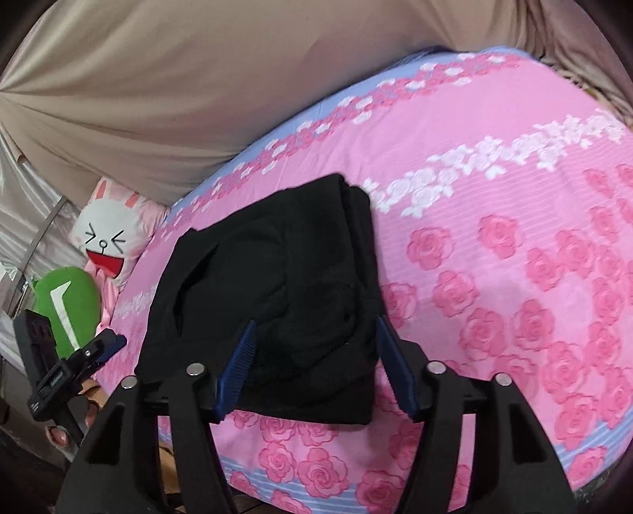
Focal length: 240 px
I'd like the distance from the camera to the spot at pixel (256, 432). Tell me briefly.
155 mm.
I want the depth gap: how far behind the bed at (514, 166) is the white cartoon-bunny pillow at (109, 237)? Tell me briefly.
484 mm, approximately.
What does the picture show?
A folded black garment lies on a pink floral surface, with black gripper jaws with blue tips in front of it and plush items to the left.
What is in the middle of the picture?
It is a folded piece of black fabric, likely a garment.
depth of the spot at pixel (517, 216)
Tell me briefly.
It's about 146 mm away.
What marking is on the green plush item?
It has a white, roughly L-shaped or tick-like mark.
